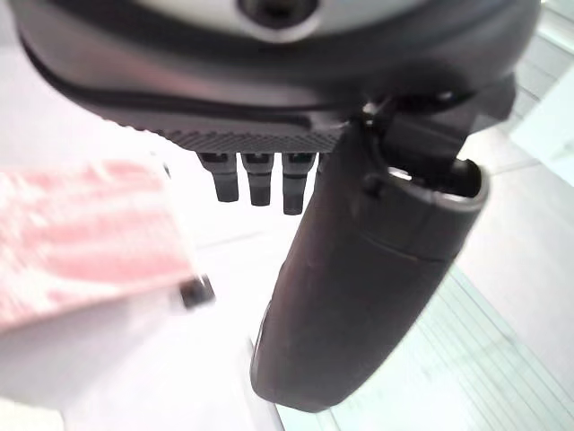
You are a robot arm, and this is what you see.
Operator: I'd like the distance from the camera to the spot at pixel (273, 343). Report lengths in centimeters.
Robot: 9.2cm
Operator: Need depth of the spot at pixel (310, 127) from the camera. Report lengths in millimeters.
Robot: 54mm
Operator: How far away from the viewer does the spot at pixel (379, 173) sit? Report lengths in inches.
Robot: 2.1in
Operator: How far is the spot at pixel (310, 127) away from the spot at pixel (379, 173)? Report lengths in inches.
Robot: 0.7in
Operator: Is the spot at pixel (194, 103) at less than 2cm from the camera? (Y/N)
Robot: N
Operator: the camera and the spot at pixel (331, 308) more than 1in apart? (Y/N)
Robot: Y
